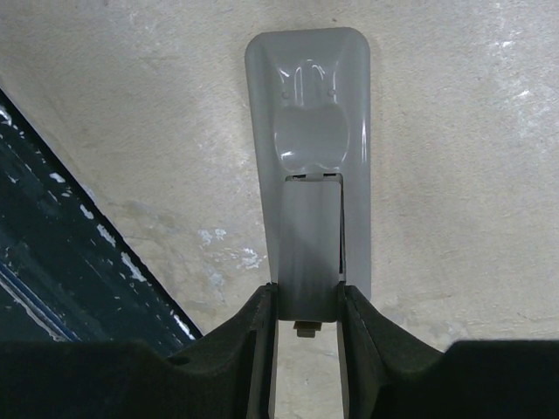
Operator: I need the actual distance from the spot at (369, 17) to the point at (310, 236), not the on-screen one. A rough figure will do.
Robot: 9 centimeters
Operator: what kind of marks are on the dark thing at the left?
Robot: whitish scuffs and streaks
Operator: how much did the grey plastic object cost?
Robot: can't tell its price from the photo.
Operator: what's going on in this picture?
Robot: a dark gripper is holding a grey rectangular piece against a longer grey plastic object with rounded corners, on a scuffed pale surface.
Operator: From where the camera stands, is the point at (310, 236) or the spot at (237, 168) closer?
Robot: the point at (310, 236)
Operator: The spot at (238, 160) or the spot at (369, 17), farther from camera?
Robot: the spot at (238, 160)
